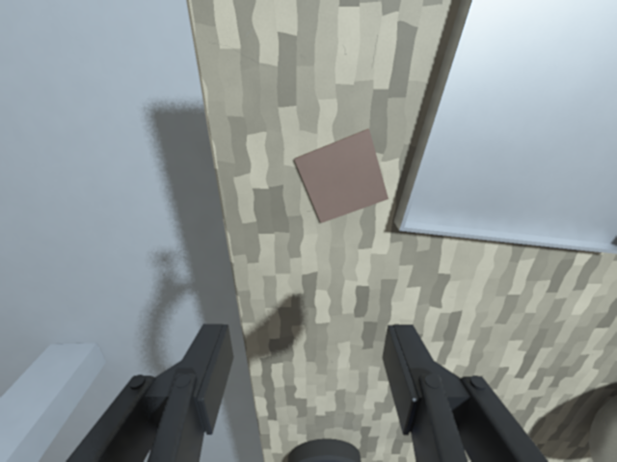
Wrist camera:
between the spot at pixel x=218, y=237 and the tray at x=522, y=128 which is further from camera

the spot at pixel x=218, y=237

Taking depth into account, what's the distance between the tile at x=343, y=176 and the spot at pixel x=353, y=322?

around 13.2cm

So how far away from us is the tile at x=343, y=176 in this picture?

around 18.3cm

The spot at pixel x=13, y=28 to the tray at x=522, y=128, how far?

around 128.3cm

